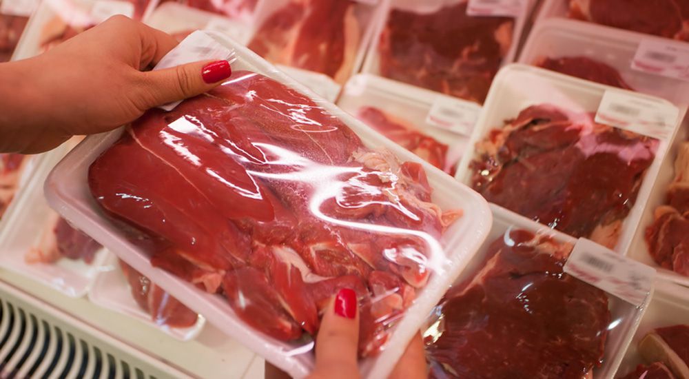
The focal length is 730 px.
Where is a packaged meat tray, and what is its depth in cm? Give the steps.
Pixel: (570, 153)
Edges: (475, 130), (656, 173)
Span in pixels = √((656 - 475)² + (173 - 130)²) = 186 px
Physical span ≈ 15.7 cm
Depth = focal length × physical span / span in pixels = 730 × 15.7 / 186 = 61.6 cm
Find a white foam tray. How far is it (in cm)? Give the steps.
Pixel: (569, 98)
Edges: (492, 84), (656, 175)
Span in pixels = √((656 - 492)² + (175 - 84)²) = 188 px
Physical span ≈ 17.3 cm
Depth = focal length × physical span / span in pixels = 730 × 17.3 / 188 = 67.2 cm
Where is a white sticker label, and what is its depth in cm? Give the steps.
Pixel: (610, 271)
Edges: (570, 254), (650, 290)
Span in pixels = √((650 - 570)² + (290 - 254)²) = 88 px
Physical span ≈ 6.2 cm
Depth = focal length × physical span / span in pixels = 730 × 6.2 / 88 = 51.4 cm
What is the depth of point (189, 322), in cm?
63.7
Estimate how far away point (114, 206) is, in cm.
47.2
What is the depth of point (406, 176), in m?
0.494
